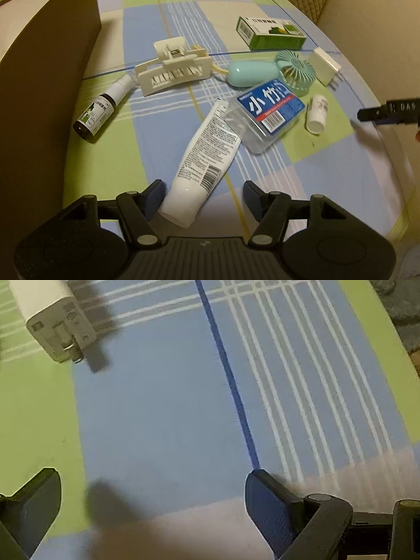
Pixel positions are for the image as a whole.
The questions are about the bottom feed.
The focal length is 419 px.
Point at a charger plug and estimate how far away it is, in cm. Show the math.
Location: (49, 297)
Endpoints: (24, 318), (70, 291)
Size in the image = sqrt((70 - 24)**2 + (318 - 291)**2) = 53 px
True size ~ 2.5 cm
Distance = focal length * true size / size in the image = 419 * 2.5 / 53 = 19.8 cm
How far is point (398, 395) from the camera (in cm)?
17.6
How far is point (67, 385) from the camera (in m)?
0.21
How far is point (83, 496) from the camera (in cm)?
18.4
